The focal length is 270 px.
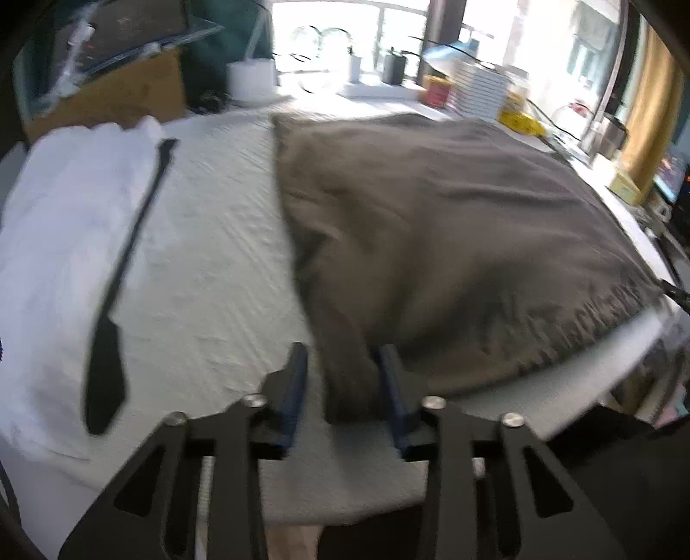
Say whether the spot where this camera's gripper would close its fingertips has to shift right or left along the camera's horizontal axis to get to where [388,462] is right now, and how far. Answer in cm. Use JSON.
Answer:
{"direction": "right", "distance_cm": 2.2}

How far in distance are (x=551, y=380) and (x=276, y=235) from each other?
0.211 meters

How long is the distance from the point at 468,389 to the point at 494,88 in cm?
52.9

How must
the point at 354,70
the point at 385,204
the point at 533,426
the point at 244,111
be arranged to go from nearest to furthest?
the point at 533,426
the point at 385,204
the point at 244,111
the point at 354,70

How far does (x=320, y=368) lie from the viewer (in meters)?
0.123

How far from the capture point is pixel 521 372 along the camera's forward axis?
0.415 ft

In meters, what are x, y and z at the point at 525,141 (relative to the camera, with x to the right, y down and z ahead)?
(0.365, -0.285, 0.376)

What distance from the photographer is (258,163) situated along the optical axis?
228 millimetres

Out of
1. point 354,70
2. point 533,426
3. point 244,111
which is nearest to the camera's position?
point 533,426

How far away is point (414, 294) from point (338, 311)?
47 mm

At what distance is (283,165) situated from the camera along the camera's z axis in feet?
0.696

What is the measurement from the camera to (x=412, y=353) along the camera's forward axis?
12.9cm

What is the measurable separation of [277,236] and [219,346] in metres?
0.084

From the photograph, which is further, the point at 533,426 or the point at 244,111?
the point at 244,111

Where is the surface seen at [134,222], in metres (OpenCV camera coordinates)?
(-0.168, -0.051, 0.163)

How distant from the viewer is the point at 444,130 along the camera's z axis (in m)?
0.292

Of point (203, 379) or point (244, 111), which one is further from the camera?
point (244, 111)

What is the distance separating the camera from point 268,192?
0.202 m

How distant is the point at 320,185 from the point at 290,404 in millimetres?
166

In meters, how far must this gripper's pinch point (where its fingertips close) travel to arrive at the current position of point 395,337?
0.028

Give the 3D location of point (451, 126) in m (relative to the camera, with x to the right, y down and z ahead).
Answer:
(0.151, -0.219, 0.297)

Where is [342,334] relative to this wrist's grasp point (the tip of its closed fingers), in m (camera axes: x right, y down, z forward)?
(0.000, -0.012, -0.007)

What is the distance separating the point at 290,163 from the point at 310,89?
0.340m

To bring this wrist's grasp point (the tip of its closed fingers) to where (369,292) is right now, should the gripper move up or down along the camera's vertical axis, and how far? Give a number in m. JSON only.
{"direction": "up", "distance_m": 0.031}

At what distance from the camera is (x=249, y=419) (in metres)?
0.069

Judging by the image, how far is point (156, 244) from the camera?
162 millimetres
